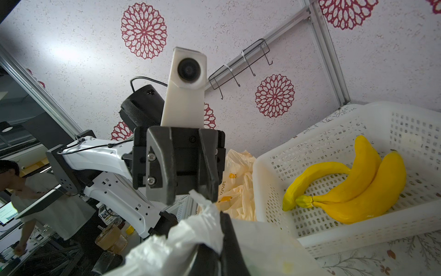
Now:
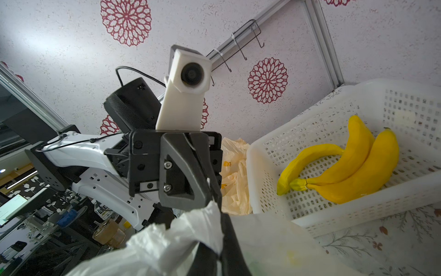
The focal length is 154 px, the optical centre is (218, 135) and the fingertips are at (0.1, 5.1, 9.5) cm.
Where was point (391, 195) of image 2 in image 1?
[399, 218]
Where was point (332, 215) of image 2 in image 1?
[338, 235]
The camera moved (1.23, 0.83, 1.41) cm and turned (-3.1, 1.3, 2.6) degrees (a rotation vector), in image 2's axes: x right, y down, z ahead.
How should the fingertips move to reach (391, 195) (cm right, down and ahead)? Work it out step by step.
Same point in image 1: (399, 218)
Lens distortion: small
Without the rotation = (399, 218) rotated by (3.1, -1.3, -2.6) degrees = (390, 198)
Disparity in y = 198 − 195 = 3 px, too small to triangulate
Depth by eye ≈ 19.2 cm
Right of the camera ≈ 21.6 cm
Down from the camera ≈ 7.0 cm
Offset = (right, down, depth) − fingertips = (21.6, 7.0, 19.2) − (0.1, 5.1, 9.5) = (21.5, 1.9, 9.7) cm
If I closed now, would that point be between the fingertips? no
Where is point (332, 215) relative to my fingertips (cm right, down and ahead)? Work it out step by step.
Same point in image 1: (338, 235)
Lens distortion: small
Without the rotation = (338, 235) rotated by (3.1, -1.3, -2.6) degrees = (333, 217)
Disparity in y = 217 − 215 = 2 px, too small to triangulate
Depth by eye ≈ 21.7 cm
Right of the camera ≈ 16.1 cm
Down from the camera ≈ 10.5 cm
Offset = (right, down, depth) − fingertips = (16.1, 10.5, 21.7) − (0.1, 5.1, 9.5) = (16.0, 5.4, 12.2) cm
If I closed now, would that point be between the fingertips? no
